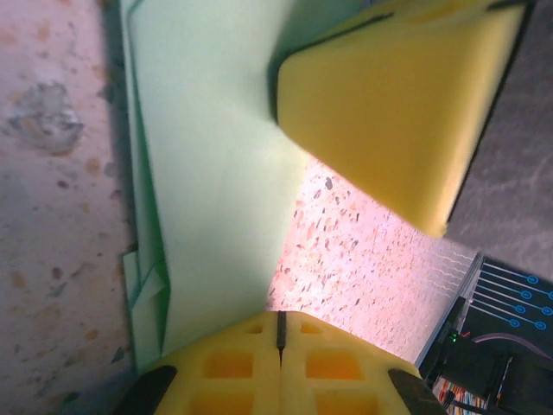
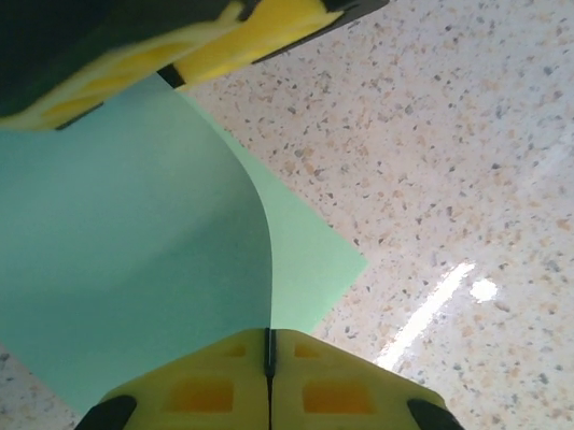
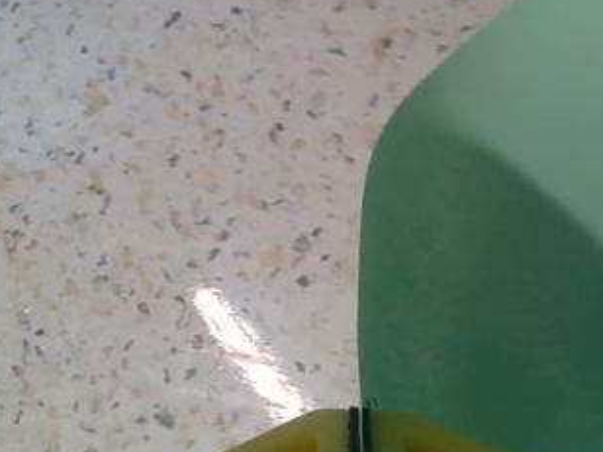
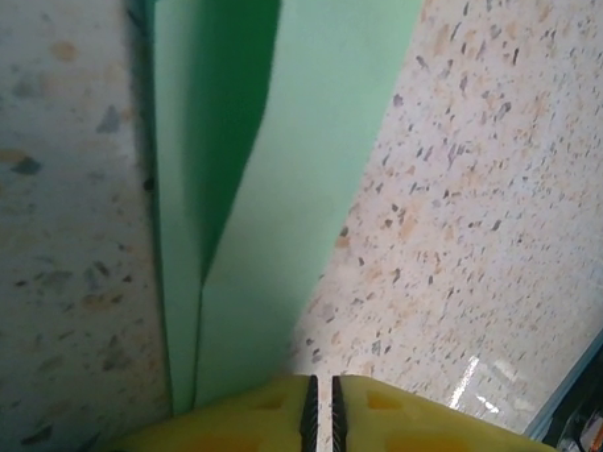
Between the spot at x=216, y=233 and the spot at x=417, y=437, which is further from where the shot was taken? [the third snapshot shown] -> The spot at x=216, y=233 is deeper.
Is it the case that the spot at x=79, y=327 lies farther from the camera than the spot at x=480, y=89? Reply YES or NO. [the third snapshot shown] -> YES
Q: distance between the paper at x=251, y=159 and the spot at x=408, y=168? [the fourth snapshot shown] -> It's about 0.038 m.
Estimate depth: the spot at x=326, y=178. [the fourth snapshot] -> The camera is 0.079 m from the spot at x=326, y=178.
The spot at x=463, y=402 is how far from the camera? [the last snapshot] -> Roughly 0.186 m.
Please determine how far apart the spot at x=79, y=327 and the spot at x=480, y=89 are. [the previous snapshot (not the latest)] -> Looks like 0.092 m.
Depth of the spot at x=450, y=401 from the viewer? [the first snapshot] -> It's about 0.439 m away.
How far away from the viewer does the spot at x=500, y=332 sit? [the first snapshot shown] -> It's 0.711 m away.
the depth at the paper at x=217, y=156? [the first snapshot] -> That's 0.063 m.
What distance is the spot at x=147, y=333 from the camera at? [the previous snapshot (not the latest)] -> 0.149 m, roughly.
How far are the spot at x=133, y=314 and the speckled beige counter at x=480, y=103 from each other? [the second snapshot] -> Just about 0.149 m.
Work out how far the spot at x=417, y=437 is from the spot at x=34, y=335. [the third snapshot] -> Straight line: 0.104 m.
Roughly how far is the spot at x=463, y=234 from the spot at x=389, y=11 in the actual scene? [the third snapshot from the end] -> Estimated: 0.090 m.
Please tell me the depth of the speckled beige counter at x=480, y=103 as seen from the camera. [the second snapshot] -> It's roughly 0.164 m from the lens.
